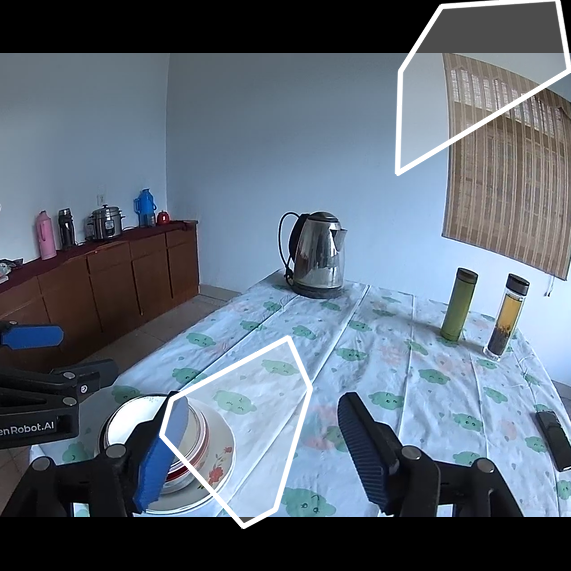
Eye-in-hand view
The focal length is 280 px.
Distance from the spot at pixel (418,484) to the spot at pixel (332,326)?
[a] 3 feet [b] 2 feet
b
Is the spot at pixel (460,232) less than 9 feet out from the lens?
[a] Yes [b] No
a
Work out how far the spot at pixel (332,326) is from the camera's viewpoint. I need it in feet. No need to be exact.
2 feet
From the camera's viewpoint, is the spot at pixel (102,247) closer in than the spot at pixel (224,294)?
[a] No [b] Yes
b
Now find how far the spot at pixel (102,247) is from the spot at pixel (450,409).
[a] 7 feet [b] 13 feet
a
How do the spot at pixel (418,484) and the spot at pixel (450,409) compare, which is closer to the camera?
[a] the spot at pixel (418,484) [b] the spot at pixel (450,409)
a
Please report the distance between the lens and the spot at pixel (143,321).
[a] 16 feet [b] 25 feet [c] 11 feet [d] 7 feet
d
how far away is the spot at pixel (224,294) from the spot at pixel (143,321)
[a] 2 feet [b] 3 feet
b
